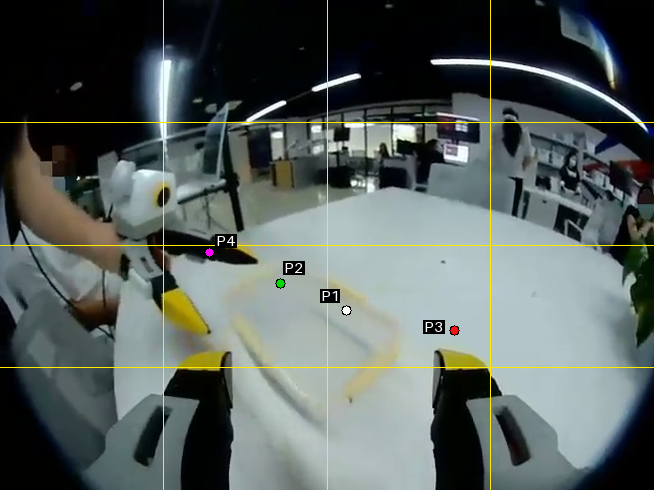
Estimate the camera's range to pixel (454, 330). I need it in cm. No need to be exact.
About 24 cm
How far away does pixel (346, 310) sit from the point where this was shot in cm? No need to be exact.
About 30 cm
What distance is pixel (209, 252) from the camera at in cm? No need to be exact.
About 25 cm
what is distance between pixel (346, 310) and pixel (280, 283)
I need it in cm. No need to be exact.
About 13 cm
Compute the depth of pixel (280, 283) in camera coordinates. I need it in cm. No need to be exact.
About 37 cm
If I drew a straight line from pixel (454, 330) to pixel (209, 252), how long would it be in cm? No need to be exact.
About 34 cm
